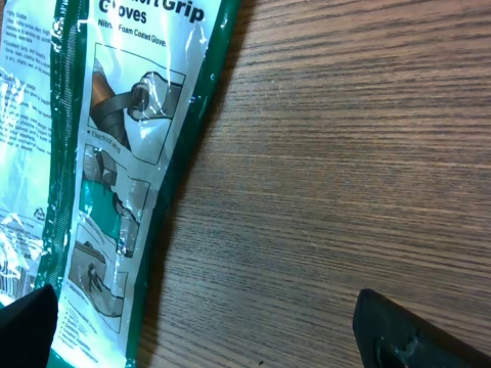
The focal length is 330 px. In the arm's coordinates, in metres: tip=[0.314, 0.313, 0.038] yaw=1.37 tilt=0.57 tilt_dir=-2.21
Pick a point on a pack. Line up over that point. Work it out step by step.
Pack: at (109, 64)
Spot straight below the gripper: (265, 248)
Gap right in the image ≈ -0.069 m
Gap up in the image ≈ 0.075 m
Image right, in the arm's axes = (cos(yaw), sin(yaw)) = (cos(1.37), sin(1.37)) = (0.199, 0.980)
Image up, in the arm's axes = (-sin(yaw), cos(yaw)) = (-0.980, 0.199)
Move = gap right × image right + gap up × image up = -0.069 × (0.199, 0.980) + 0.075 × (-0.980, 0.199) = (-0.087, -0.053) m
Target = tip + move = (0.314, 0.313) + (-0.087, -0.053) = (0.227, 0.260) m
Length of the move = √((-0.087)² + (-0.053)²) = 0.102 m
Lined up already (within 0.02 m)? 0.102 ≥ 0.02, so no
